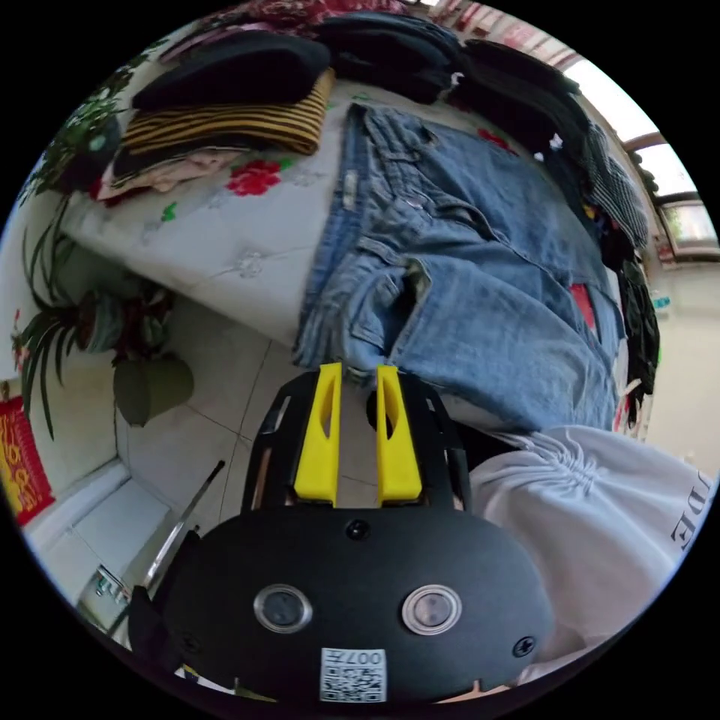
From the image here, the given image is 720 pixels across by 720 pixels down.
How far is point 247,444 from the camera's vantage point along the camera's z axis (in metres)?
0.94

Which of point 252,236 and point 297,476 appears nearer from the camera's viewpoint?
point 297,476

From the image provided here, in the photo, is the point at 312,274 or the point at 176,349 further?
the point at 176,349

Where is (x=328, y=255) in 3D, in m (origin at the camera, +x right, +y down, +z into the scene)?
(-0.037, -0.119, 0.207)

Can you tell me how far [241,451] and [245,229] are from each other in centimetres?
107.7

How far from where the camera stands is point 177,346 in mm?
847

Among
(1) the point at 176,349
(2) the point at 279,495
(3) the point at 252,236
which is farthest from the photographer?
(1) the point at 176,349

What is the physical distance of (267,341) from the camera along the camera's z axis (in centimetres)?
93.6

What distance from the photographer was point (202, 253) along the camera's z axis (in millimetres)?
186

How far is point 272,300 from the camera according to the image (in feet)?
0.69

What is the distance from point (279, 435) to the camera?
0.08 meters

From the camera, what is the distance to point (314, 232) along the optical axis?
207mm

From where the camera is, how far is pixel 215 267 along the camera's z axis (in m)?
0.19

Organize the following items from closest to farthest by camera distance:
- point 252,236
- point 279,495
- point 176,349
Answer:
point 279,495
point 252,236
point 176,349

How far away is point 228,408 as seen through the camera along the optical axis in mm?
922

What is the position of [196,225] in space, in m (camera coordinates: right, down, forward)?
(-0.207, -0.176, 0.178)

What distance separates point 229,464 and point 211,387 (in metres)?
0.42

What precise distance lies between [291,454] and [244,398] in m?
1.04

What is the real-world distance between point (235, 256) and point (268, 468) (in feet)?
0.77

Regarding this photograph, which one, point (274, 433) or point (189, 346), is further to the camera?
point (189, 346)

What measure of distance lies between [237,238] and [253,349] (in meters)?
0.84

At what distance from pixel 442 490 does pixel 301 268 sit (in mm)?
228

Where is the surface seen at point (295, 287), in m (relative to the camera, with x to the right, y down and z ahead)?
(-0.072, -0.084, 0.209)
